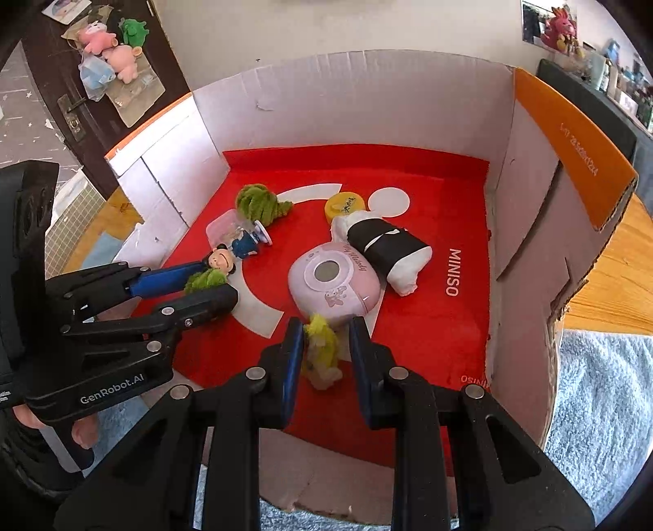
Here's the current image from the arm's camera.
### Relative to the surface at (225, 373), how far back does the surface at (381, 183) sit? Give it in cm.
6.6 centimeters

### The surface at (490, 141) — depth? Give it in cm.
13.5 centimeters

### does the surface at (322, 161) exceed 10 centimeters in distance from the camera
Yes

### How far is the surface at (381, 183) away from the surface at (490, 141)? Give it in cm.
9.5 centimeters

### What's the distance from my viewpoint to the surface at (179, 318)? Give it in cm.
11.2 centimeters

